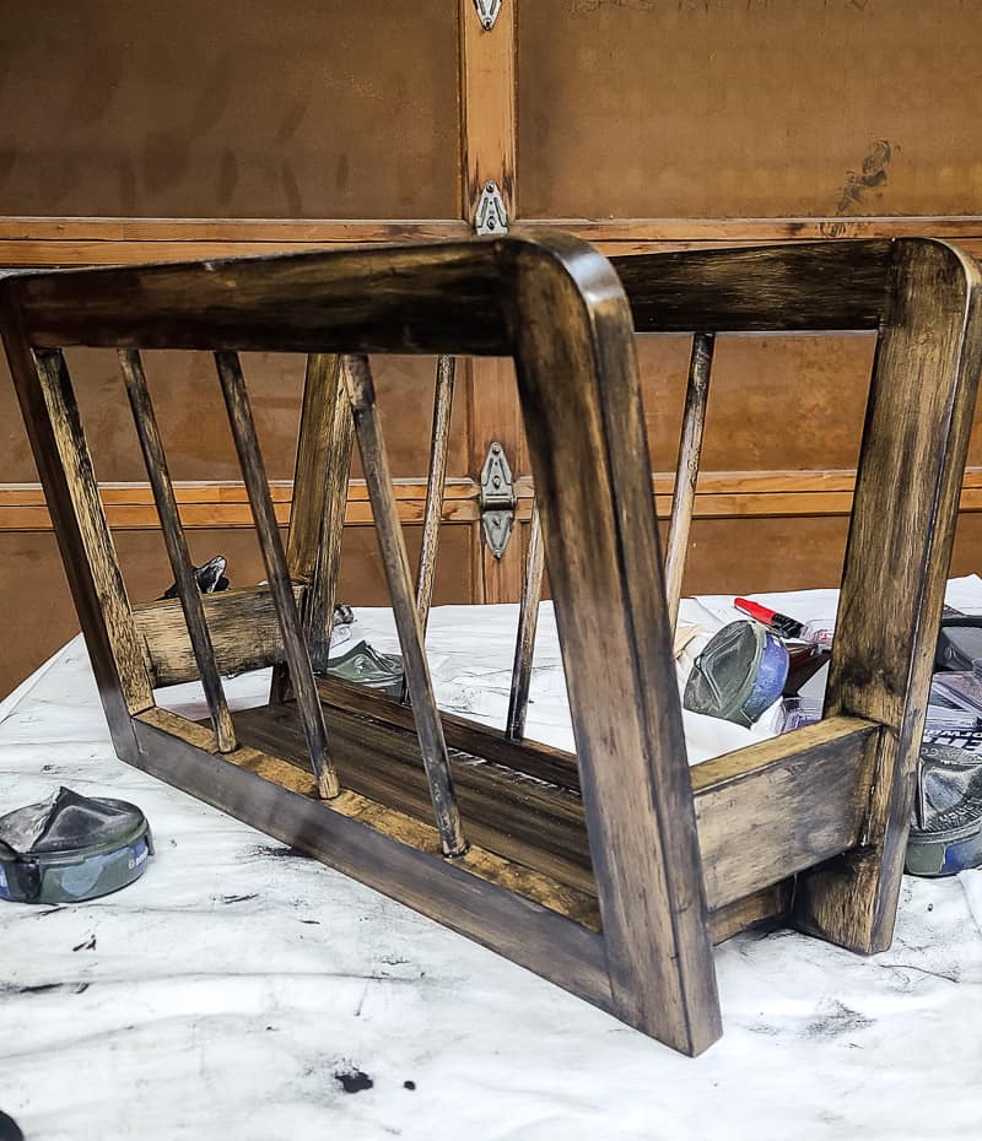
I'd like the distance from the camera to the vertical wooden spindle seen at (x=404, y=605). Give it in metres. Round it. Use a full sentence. The distance from the camera to the vertical wooden spindle seen at (x=404, y=605) is 0.96 m.
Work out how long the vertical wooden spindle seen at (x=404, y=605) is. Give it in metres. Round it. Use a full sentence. The object referred to as the vertical wooden spindle seen at (x=404, y=605) is roughly 0.27 m long.
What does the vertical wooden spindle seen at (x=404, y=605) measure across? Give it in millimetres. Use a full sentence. Side to side, the width of the vertical wooden spindle seen at (x=404, y=605) is about 12 mm.
